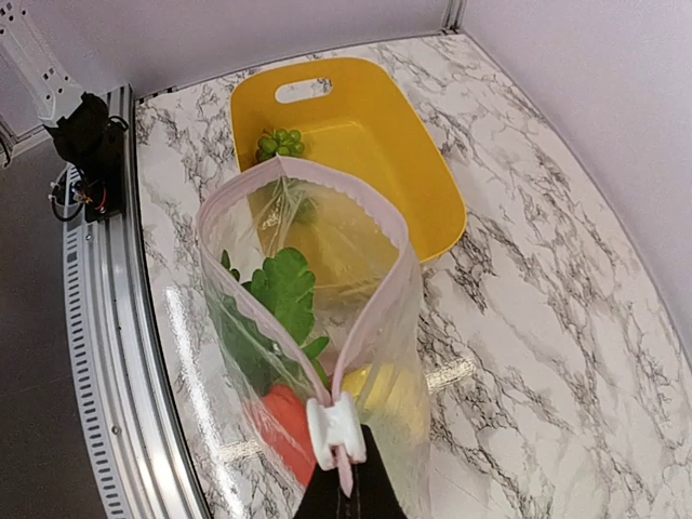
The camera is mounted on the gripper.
* **sensor-to-point (600, 221) distance:** 0.499 metres
* **point (96, 17) depth (from camera):** 0.463 metres
* **sensor-to-point (453, 409) distance:** 0.385 metres
* **range to point (494, 176):** 0.524 metres
* **point (161, 202) or point (164, 388) farther away:** point (161, 202)
* **depth to point (643, 306):** 0.438 metres
